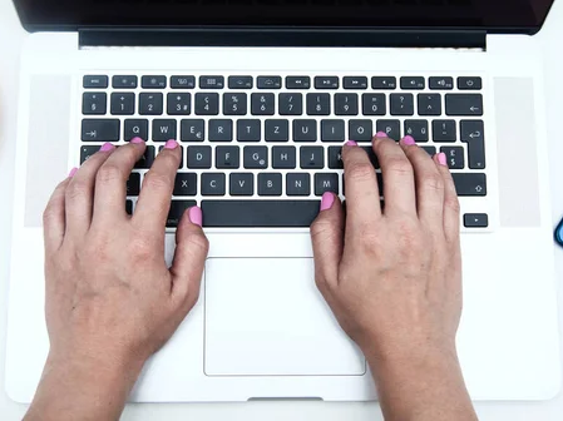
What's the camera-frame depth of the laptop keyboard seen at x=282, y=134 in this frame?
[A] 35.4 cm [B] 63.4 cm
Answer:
B
